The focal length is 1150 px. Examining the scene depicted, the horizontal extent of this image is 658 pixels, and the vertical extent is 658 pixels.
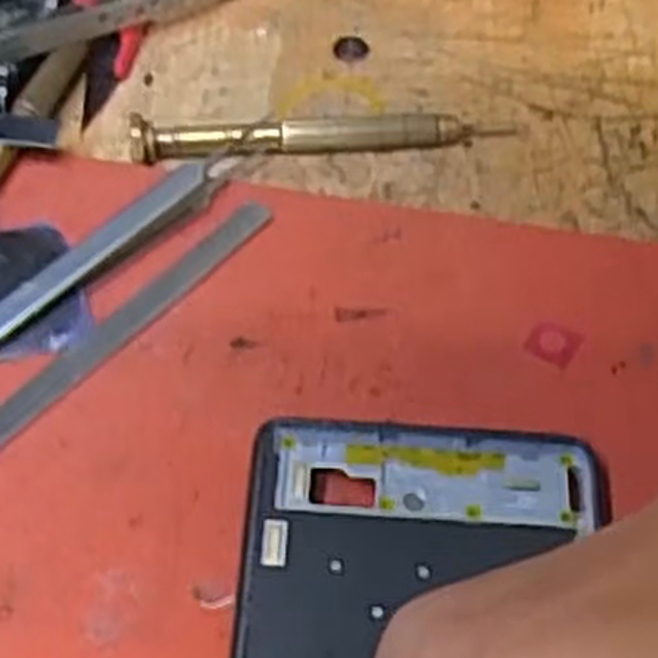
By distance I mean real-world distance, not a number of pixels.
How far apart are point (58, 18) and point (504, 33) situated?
131 millimetres

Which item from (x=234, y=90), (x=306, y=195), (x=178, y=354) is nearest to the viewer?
(x=178, y=354)

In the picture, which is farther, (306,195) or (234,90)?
(234,90)

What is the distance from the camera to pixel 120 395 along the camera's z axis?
26.7 cm

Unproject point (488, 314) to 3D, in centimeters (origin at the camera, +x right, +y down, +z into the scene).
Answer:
(3.9, -0.3, 28.2)

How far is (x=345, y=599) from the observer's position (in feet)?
0.744

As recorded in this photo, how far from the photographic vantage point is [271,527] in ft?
0.773

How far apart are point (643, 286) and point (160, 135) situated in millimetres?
134

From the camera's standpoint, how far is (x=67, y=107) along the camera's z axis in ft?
1.097

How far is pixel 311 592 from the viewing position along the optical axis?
22.8 cm

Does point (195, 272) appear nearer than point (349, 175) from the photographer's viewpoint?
Yes

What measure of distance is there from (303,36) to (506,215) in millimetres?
89

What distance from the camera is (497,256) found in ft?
0.969

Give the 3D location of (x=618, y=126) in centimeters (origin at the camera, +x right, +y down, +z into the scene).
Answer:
(8.1, -5.6, 33.3)

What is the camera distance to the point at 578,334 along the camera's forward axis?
28.0 cm

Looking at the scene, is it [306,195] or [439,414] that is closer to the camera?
[439,414]

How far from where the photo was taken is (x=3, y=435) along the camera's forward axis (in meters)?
0.259

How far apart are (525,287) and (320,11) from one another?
12.7cm

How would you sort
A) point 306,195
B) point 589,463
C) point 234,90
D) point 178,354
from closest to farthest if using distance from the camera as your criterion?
point 589,463
point 178,354
point 306,195
point 234,90

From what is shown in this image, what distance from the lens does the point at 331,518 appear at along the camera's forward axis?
23.9cm

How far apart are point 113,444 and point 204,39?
149 mm

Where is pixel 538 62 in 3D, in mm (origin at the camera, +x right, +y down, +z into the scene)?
(61, -77, 351)

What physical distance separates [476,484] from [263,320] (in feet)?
0.229
